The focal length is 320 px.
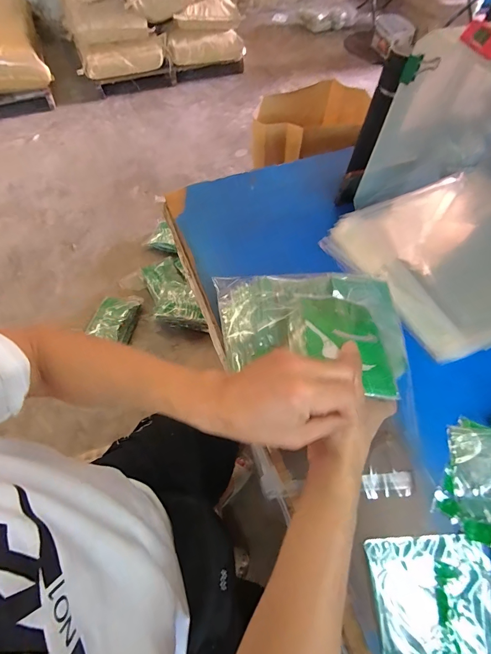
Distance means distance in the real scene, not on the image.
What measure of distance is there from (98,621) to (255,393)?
0.24 m

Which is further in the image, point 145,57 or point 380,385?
point 145,57

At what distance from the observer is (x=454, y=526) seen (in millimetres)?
382

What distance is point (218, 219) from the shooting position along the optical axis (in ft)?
2.04

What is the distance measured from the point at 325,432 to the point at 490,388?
1.075 feet

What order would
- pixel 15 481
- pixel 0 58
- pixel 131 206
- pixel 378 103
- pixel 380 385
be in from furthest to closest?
pixel 0 58, pixel 131 206, pixel 378 103, pixel 380 385, pixel 15 481

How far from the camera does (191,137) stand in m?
1.97

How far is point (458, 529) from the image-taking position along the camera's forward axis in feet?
1.25

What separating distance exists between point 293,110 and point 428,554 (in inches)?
46.38

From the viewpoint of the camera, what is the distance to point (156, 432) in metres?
0.62

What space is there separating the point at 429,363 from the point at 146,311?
3.722ft

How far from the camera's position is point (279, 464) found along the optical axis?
0.41m

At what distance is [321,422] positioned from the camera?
0.28m

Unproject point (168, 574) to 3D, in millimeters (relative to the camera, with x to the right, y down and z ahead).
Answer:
(-94, 300, 384)

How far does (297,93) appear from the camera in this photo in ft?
3.28

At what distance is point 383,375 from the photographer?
0.36 meters

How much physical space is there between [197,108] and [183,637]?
268.0 cm

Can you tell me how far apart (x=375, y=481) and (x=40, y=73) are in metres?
2.80

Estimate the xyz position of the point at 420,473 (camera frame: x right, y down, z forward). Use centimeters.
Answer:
(22.6, 19.0, 40.9)

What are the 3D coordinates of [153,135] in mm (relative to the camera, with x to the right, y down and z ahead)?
(-583, -1225, 2016)

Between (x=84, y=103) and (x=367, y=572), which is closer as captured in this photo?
(x=367, y=572)

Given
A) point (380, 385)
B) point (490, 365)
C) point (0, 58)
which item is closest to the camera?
point (380, 385)

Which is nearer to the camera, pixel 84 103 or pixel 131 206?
pixel 131 206
